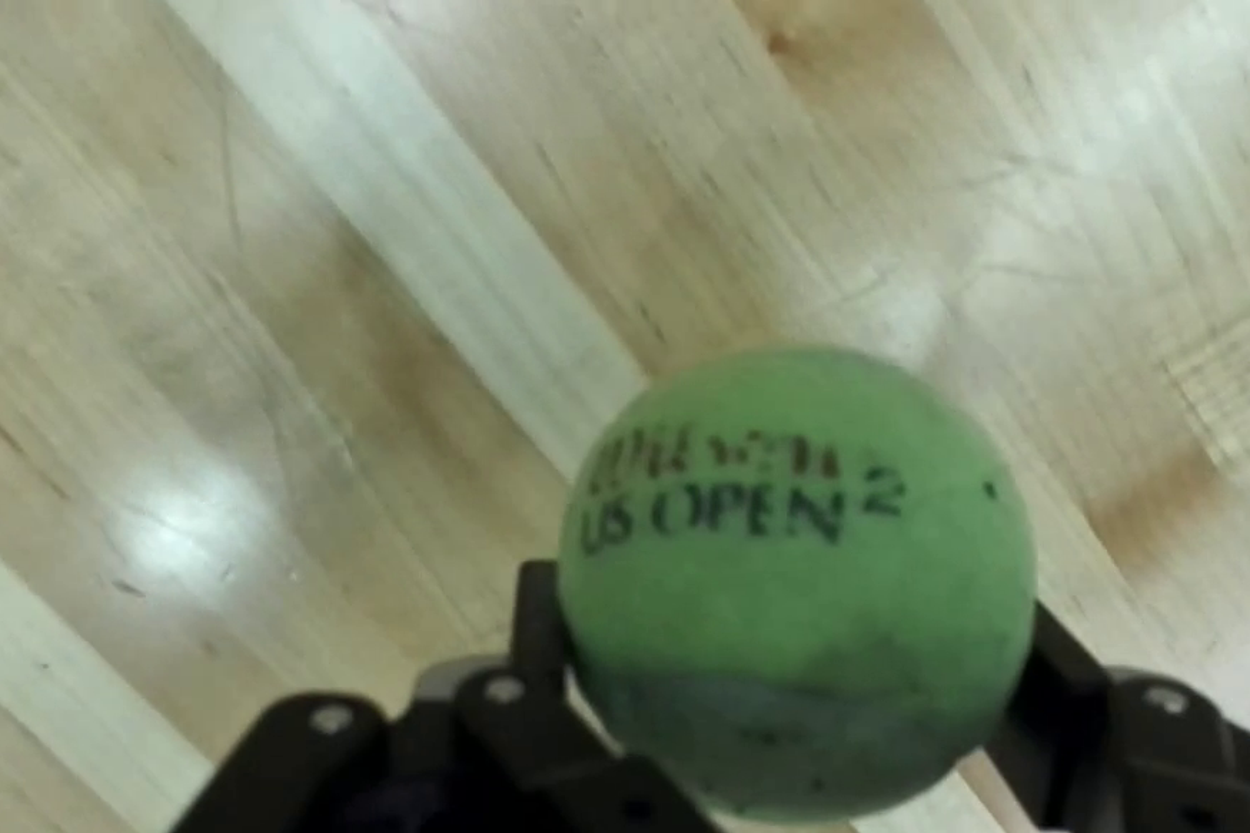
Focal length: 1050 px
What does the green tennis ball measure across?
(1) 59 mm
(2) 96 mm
1
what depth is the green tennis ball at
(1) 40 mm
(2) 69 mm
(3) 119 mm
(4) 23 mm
3
